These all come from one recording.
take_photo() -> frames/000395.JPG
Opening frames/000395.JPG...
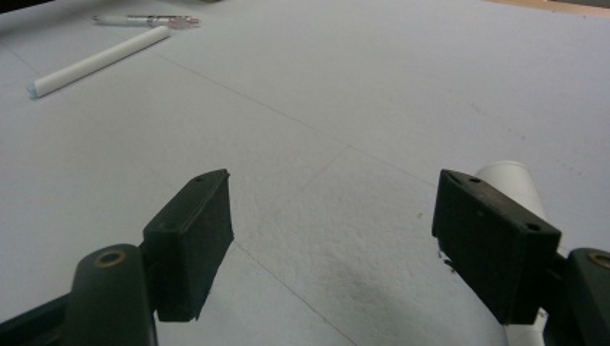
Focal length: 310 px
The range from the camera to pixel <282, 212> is 0.17 m.
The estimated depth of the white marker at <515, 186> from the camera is 0.14 m.
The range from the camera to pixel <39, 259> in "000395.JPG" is 0.16 m.
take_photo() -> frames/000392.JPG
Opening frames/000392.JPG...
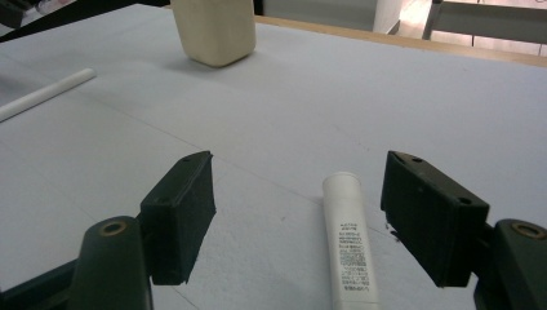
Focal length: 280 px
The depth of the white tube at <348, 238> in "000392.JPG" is 0.14 m.
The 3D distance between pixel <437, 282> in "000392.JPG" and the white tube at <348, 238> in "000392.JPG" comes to 0.07 m.
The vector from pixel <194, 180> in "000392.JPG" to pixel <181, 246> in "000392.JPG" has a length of 0.02 m.
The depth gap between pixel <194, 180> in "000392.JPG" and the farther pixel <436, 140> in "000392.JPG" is 0.15 m.
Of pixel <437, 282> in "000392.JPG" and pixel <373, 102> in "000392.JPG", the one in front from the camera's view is pixel <437, 282> in "000392.JPG".
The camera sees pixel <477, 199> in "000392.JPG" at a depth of 0.07 m.
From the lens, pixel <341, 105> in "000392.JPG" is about 0.28 m away.
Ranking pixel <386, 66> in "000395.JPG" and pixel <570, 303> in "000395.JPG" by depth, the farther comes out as pixel <386, 66> in "000395.JPG".
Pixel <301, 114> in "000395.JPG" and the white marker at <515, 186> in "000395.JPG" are 0.14 m apart.
